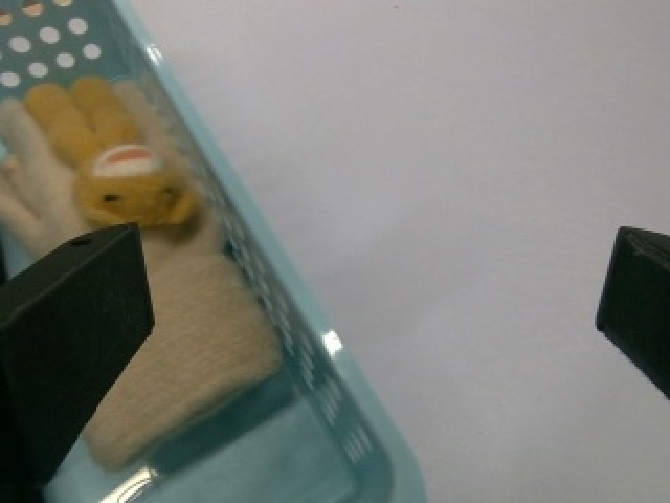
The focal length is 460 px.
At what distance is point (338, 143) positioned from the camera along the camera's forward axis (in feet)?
0.84

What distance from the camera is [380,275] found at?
0.22 m

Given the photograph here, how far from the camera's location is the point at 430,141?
25.8 cm

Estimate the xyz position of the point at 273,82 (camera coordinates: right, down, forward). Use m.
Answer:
(-0.038, -0.103, 0.279)

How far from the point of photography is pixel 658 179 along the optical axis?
0.25 metres

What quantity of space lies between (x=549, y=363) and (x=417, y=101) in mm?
165

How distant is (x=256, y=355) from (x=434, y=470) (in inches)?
3.40

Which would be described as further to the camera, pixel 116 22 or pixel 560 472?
pixel 116 22

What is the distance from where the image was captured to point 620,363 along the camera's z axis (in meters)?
0.20

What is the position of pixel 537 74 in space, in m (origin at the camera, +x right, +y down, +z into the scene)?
(0.128, -0.112, 0.284)

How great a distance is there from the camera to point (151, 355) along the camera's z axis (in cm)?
15.5

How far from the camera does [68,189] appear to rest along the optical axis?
0.593 ft

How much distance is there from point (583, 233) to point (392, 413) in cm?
13.6

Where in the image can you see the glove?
(164, 315)

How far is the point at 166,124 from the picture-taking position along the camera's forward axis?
0.20 m

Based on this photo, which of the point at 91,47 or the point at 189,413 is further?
the point at 91,47

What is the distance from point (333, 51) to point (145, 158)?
0.557 feet
